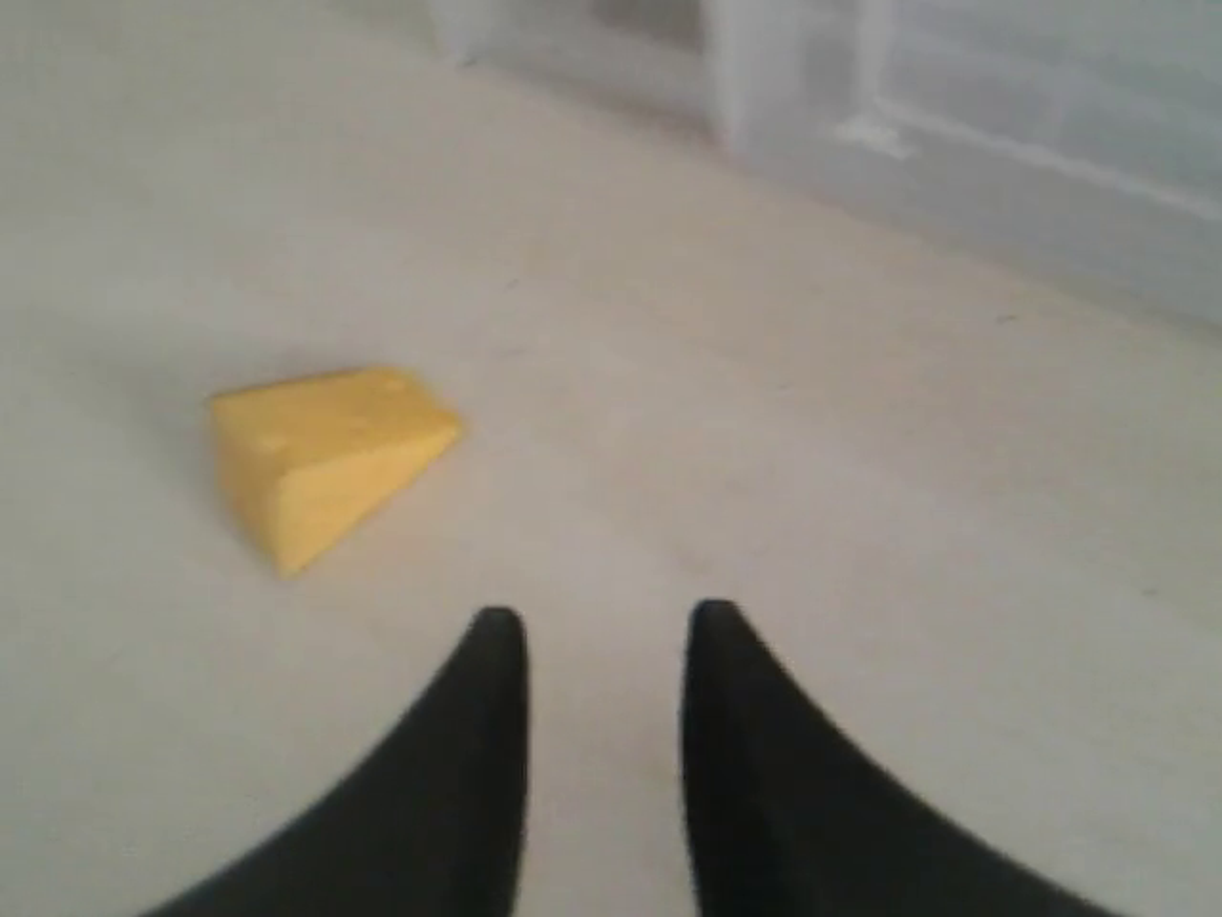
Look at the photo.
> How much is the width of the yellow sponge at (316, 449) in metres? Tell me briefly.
Approximately 0.060 meters.
